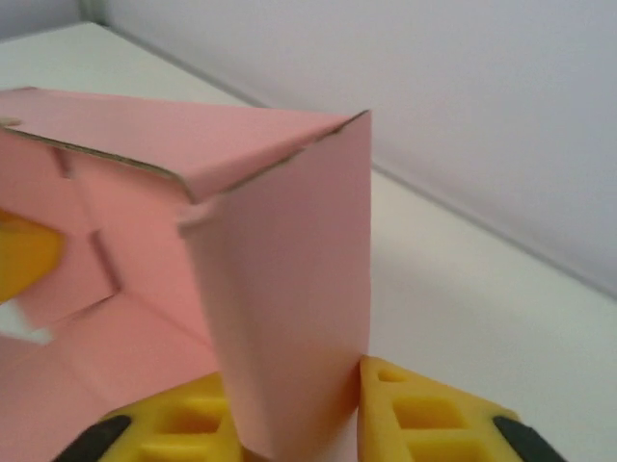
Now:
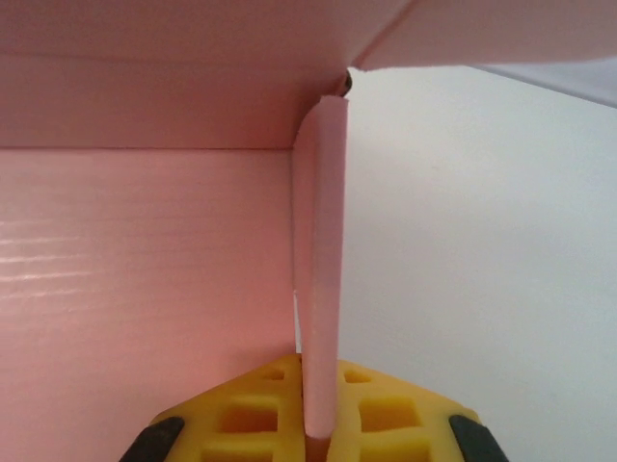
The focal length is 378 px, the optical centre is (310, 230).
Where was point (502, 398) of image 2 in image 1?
out of view
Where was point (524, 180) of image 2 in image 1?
[420, 295]
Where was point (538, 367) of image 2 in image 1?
out of view
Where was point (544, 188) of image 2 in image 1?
[435, 305]
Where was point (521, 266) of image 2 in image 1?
hidden
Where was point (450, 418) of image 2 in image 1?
on the gripper
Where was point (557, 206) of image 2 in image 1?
[442, 324]
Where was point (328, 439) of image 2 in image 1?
on the gripper
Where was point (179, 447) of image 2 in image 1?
on the gripper
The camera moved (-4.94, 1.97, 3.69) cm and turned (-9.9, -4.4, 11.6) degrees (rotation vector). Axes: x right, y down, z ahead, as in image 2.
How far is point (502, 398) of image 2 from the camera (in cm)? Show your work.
Same point in image 1: out of view, so can't triangulate
Estimated depth ≈ 24.2 cm
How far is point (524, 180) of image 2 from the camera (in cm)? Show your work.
Same point in image 1: (420, 295)
Lens distortion: small
Corrected for the turn = (420, 295) rotated by (9.9, 4.4, -11.6) degrees = (455, 204)
Parallax in x = 455 - 524 = -69 px
Pixels from centre = 455 - 310 = 145 px
Depth = (focal length * move right - pixels from centre * move ahead) / parallax = (378 * (-4.94) - 145 * 3.69) / (-69) = (-1867.32 - 535.05) / (-69) = -2402.37 / (-69) = 34.8 cm
